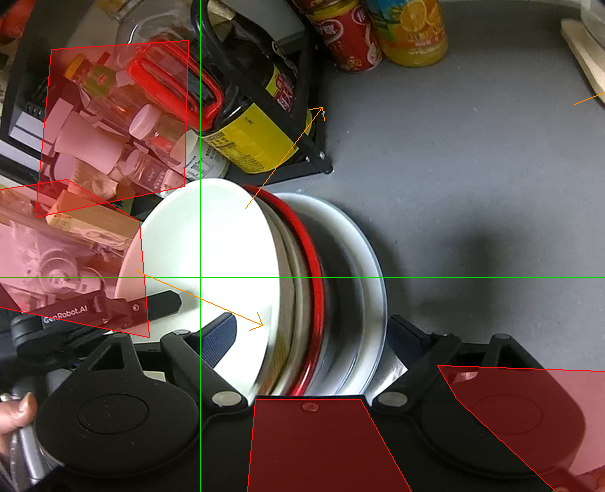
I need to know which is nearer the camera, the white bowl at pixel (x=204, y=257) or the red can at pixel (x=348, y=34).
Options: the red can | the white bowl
the white bowl
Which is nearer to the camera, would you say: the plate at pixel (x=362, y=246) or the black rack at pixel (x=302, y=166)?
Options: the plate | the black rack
the plate
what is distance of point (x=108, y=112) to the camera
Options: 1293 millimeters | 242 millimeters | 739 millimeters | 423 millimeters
242 millimeters
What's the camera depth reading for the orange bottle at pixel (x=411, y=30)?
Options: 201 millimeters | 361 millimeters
201 millimeters
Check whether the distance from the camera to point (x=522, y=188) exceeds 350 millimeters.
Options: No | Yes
No
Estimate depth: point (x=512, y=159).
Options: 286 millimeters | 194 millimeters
194 millimeters
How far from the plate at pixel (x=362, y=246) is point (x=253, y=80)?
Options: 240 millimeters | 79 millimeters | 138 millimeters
138 millimeters
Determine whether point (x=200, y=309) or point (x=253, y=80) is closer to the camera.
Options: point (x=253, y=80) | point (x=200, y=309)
point (x=253, y=80)
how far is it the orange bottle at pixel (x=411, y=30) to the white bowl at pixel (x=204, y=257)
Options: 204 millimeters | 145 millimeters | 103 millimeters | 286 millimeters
286 millimeters
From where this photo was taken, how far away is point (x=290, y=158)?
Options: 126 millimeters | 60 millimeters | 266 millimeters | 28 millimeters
266 millimeters
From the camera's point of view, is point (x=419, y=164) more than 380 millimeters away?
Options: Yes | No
No
